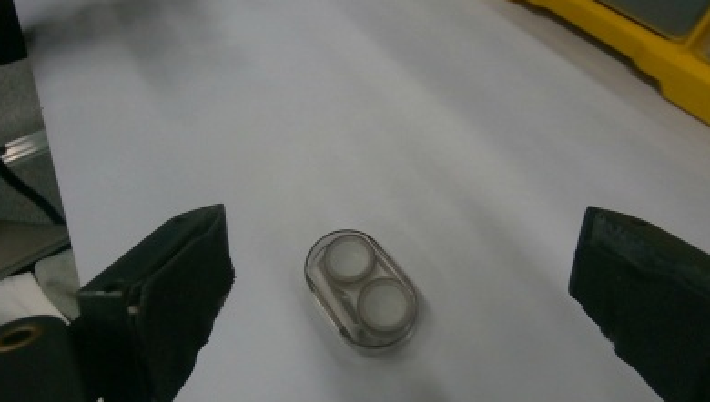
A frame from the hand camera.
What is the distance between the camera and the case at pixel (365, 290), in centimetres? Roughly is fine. About 19 centimetres.
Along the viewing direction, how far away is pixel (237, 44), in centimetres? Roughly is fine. About 33 centimetres.
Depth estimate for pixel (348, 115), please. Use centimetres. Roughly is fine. About 27 centimetres.
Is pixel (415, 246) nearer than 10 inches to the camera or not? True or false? True.
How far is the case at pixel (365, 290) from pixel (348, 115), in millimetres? About 133 millimetres.
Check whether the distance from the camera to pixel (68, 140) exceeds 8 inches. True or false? True.
